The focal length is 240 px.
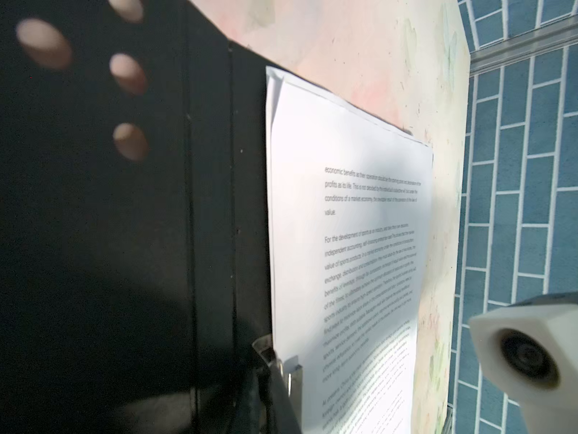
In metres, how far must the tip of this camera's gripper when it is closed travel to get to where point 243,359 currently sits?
0.009

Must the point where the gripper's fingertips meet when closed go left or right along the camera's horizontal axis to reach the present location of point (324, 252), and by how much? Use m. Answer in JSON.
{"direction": "right", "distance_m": 0.030}

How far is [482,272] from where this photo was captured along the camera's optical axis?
582mm

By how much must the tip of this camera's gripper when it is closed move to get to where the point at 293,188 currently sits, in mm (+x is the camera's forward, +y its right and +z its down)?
(22, 13, -69)

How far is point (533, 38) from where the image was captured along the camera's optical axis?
0.543 m

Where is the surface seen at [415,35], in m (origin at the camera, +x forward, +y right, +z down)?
(0.260, 0.118, -0.160)

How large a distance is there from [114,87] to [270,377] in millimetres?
94

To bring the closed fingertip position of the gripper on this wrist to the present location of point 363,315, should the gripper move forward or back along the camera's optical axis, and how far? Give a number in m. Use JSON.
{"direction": "forward", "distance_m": 0.082}

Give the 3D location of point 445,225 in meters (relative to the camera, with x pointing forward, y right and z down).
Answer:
(0.432, 0.255, 0.016)

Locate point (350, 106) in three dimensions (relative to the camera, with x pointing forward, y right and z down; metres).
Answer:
(0.154, 0.035, -0.060)

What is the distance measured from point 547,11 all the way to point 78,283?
74.2 centimetres

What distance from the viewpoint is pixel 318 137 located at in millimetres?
127

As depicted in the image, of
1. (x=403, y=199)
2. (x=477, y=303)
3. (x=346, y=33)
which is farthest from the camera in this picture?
(x=477, y=303)

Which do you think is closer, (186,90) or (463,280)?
(186,90)

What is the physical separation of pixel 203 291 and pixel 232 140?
5.0cm

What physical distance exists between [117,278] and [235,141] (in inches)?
2.20

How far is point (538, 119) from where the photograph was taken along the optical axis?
54.8cm

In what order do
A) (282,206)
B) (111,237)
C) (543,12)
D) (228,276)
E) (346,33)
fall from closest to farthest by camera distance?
(111,237) < (228,276) < (282,206) < (346,33) < (543,12)

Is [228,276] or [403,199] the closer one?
[228,276]

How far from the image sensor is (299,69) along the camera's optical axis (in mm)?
119

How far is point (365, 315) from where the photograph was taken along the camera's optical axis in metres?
0.175

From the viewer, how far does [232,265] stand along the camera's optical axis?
85mm

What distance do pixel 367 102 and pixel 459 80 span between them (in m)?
0.390

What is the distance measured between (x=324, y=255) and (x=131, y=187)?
0.096m

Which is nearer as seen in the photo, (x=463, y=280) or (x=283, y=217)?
(x=283, y=217)

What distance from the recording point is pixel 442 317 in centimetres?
45.2

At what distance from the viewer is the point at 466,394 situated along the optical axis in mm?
594
